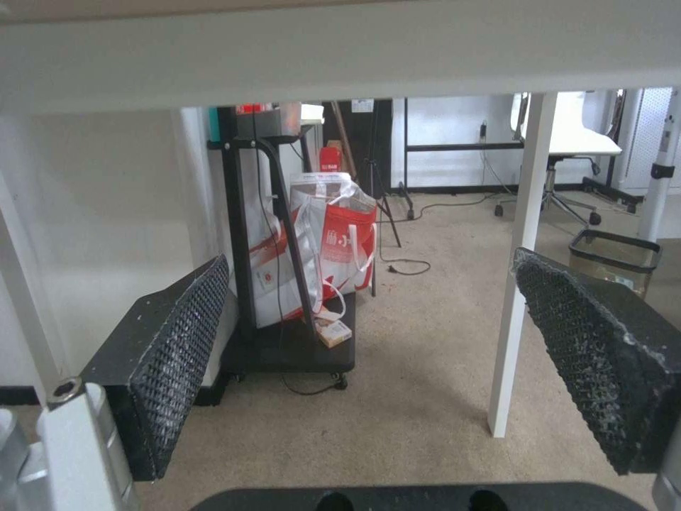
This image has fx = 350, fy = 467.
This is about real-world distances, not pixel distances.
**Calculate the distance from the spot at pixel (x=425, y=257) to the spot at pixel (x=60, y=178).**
~1.50 meters

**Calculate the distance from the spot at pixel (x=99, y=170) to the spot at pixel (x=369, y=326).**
~0.92 meters

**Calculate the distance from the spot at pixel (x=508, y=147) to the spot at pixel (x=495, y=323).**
~1.46 meters

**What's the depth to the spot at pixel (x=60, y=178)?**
~0.84 meters

